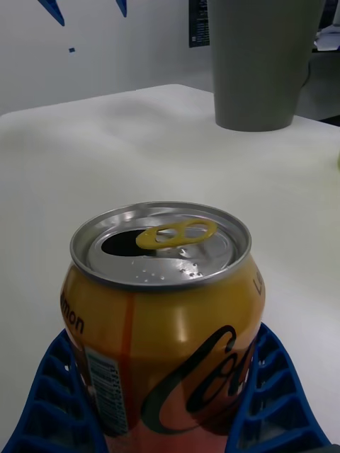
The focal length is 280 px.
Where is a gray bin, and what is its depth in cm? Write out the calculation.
Position in the image: (260, 64)
Edge pixels: (212, 65), (306, 65)
Size in the image = 306 - 212 = 94 px
True size ≈ 16.5 cm
Distance from the camera = focal length × true size / size in the image = 280 × 16.5 / 94 = 49.1 cm
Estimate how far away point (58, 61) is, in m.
1.16
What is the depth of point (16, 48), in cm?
107.7
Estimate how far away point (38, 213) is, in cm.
35.2
